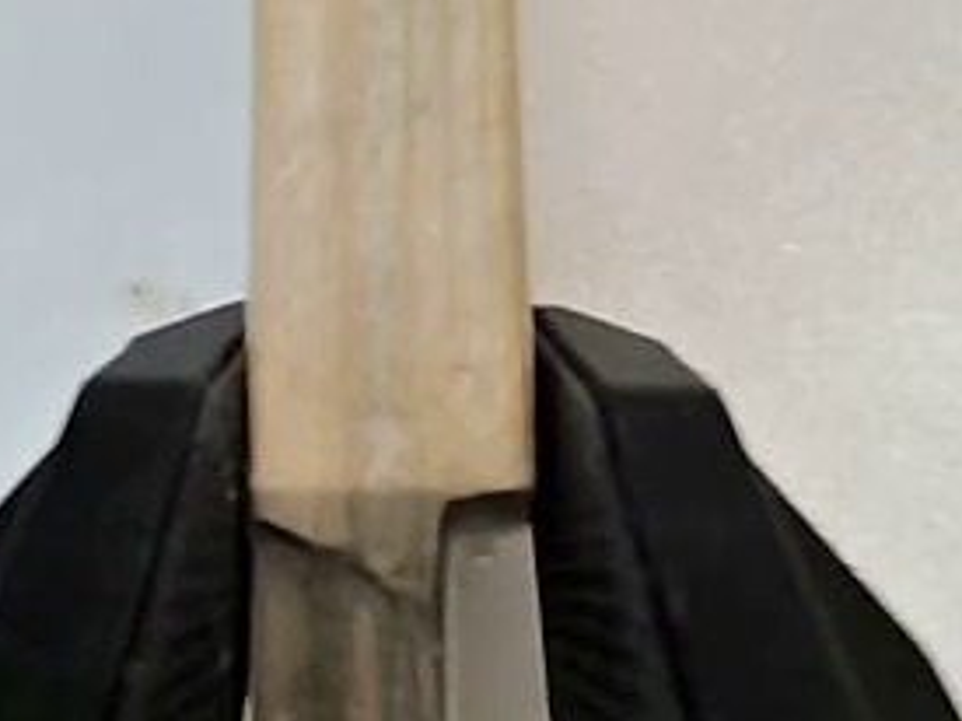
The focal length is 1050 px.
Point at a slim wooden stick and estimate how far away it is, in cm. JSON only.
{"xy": [390, 348], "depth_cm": 8.1}
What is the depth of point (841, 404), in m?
0.110
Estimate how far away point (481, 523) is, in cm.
8.1
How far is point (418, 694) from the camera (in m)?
0.079
